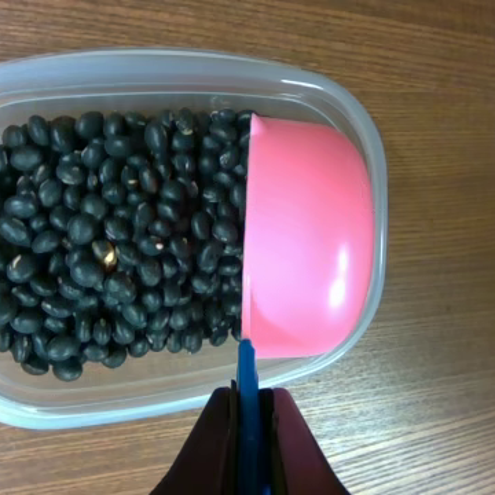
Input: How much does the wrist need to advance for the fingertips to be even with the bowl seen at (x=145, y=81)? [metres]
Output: Something like 0.072 m.
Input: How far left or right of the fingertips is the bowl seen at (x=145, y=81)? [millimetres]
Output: 33 mm left, approximately.
